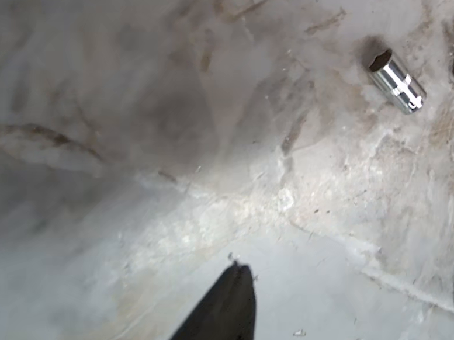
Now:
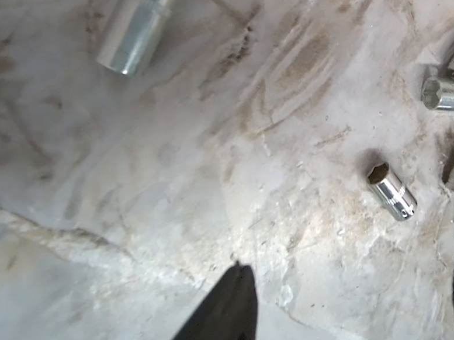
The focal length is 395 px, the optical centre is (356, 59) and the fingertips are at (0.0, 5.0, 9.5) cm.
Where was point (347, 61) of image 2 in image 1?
out of view
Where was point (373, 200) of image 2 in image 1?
[377, 94]
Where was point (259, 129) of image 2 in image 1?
[238, 11]
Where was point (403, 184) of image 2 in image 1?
[409, 75]
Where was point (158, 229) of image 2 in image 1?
[128, 125]
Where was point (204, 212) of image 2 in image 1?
[181, 107]
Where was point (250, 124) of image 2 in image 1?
[227, 4]
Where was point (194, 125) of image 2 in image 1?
[159, 4]
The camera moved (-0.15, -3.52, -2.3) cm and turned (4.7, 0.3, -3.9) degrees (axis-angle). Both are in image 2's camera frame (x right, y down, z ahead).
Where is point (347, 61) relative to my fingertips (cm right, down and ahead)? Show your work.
Match in image 1: out of view, so can't triangulate
Depth ≈ 18.0 cm
Right of the camera = (x - centre x) * depth / focal length = (347 - 356) * 18.0 / 395 = -0.4 cm
Down from the camera = (y - centre y) * depth / focal length = (61 - 59) * 18.0 / 395 = 0.1 cm
Offset = (right, down, depth) - fingertips = (-0.4, 0.1, 18.0) - (0.0, 5.0, 9.5) = (-0.4, -4.9, 8.5) cm
Between the fingers? no
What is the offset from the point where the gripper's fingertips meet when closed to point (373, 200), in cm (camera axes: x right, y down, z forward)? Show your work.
Match in image 1: (377, 94)
Lens distortion: small, but non-square pixels can throw off triangulation
Depth ≈ 19.1 cm
Right of the camera ≈ 0.8 cm
Down from the camera ≈ 6.4 cm
Offset = (right, down, depth) - fingertips = (0.8, 6.4, 19.1) - (0.0, 5.0, 9.5) = (0.8, 1.4, 9.6) cm
Between the fingers? no
